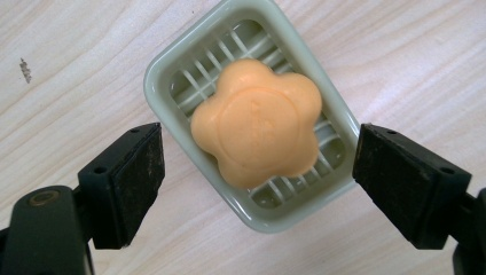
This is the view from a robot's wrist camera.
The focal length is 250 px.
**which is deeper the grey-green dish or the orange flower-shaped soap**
The grey-green dish

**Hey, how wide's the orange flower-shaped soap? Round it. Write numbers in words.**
Six centimetres

